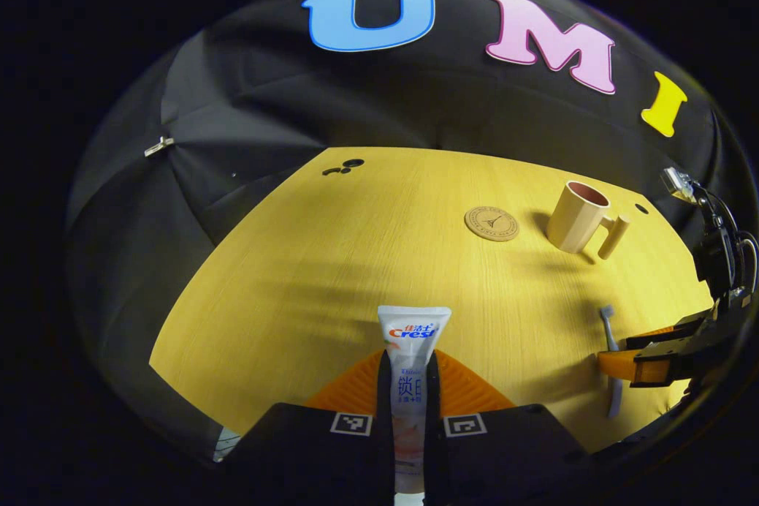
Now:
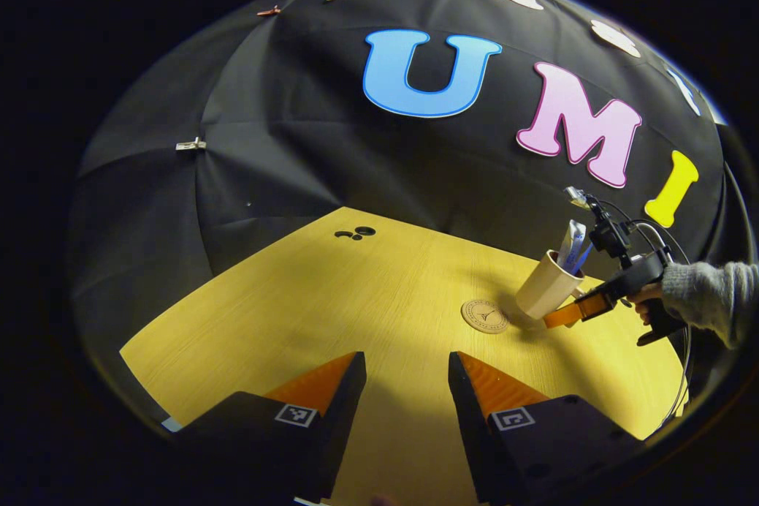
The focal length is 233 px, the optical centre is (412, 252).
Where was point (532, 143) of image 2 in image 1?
[505, 54]
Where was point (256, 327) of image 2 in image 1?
[260, 281]
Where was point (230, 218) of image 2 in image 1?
[220, 194]
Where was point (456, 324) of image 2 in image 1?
[462, 236]
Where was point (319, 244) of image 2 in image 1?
[308, 187]
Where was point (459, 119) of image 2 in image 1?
[422, 43]
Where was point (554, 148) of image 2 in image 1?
[530, 57]
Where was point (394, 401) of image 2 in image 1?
hidden
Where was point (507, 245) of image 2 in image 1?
[504, 152]
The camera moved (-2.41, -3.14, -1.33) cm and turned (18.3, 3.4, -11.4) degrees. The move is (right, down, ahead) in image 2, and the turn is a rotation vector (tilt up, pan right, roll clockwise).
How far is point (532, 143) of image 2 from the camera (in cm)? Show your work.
Match in image 1: (505, 54)
Lens distortion: too large to triangulate
Depth by eye: about 45.0 cm
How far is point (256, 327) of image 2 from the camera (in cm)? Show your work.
Match in image 1: (260, 281)
Lens distortion: too large to triangulate
Depth by eye: about 23.7 cm
